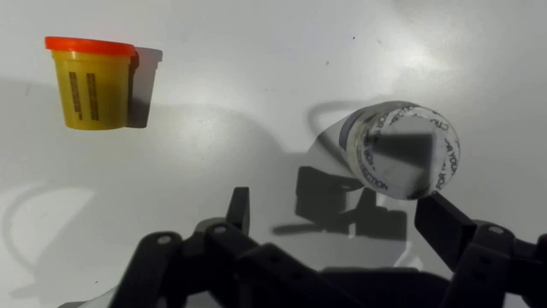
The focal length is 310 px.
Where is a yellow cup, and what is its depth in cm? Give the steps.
Pixel: (92, 61)
Endpoints: (83, 129), (90, 39)
Size in the image = √((90 − 83)² + (129 − 39)²) = 90 px
Physical size ≈ 5.6 cm
Depth = focal length × physical size ÷ size in the image = 310 × 5.6 ÷ 90 = 19.3 cm
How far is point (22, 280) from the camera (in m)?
0.266
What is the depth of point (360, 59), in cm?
21.1
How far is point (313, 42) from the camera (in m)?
0.213
